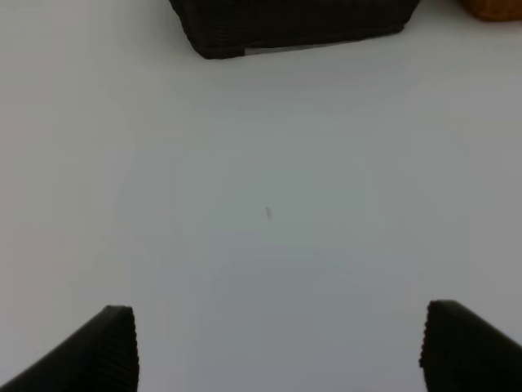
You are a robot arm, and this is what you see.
**Question:** Is the target, the dark basket at [285, 28], left or right of where the fingers are?
**Answer:** I'm going with right.

**Question:** 20 cm forward along the gripper axis — would that still leave it short of the dark basket at [285, 28]? (yes/no)
**Answer:** Yes.

